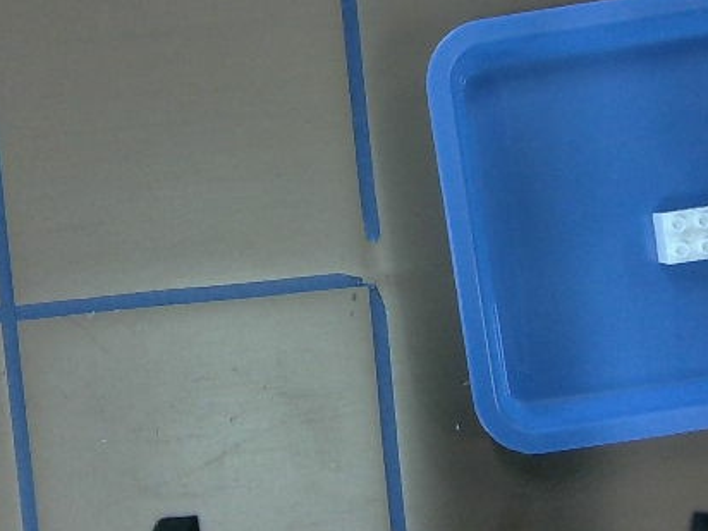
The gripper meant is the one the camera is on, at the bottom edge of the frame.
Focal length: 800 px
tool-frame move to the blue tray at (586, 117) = Right 0.112 meters, up 0.094 meters, forward 0.364 meters
